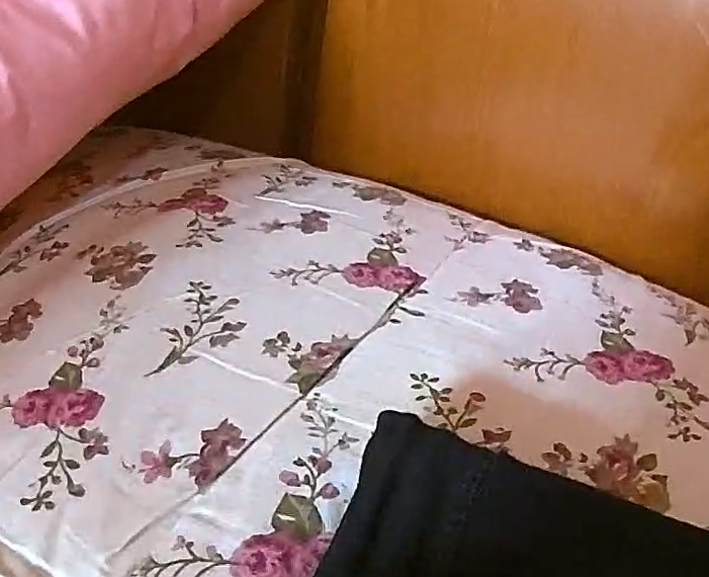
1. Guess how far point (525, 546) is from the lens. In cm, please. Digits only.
12.2
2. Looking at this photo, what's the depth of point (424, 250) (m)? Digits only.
0.244
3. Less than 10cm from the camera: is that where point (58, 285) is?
no
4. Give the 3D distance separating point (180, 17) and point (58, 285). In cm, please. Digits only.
12.0
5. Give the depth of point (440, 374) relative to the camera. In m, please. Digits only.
0.182
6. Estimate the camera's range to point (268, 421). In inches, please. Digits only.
6.4
